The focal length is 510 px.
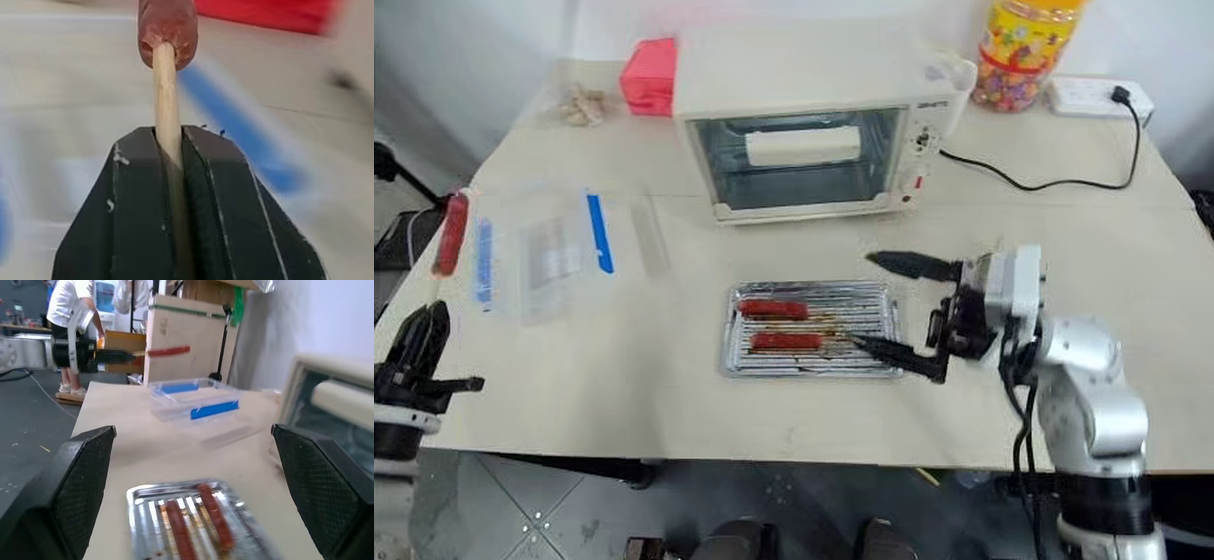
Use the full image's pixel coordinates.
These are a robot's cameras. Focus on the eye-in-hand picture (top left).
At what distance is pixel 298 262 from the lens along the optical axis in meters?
0.065

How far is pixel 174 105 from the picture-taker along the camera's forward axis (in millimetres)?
102

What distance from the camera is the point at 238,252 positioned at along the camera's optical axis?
63 mm

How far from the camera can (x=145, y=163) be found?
0.245 ft

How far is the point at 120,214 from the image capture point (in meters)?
0.066

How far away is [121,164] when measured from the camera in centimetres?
7.4

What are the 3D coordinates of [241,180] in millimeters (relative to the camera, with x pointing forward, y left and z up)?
(73, -7, -6)

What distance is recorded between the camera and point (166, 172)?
0.075m

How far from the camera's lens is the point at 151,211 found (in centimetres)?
6.6

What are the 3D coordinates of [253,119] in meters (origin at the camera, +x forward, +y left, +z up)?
(0.291, -0.036, 0.011)

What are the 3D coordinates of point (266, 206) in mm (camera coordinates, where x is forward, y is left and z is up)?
(70, -10, -9)

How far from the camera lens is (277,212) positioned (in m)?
0.070
